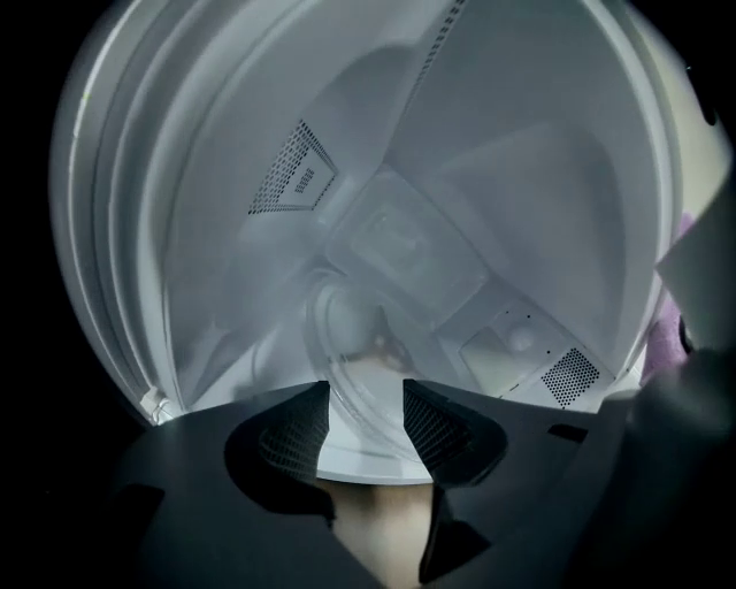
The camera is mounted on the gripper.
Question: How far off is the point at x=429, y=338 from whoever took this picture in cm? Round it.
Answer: 34 cm.

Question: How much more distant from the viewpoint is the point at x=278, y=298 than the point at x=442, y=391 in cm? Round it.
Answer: 7 cm.

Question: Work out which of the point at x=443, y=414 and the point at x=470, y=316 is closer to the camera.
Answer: The point at x=443, y=414.

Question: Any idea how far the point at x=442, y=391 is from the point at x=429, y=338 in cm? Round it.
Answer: 28 cm.

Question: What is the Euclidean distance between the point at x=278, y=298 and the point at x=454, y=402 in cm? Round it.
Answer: 15 cm.

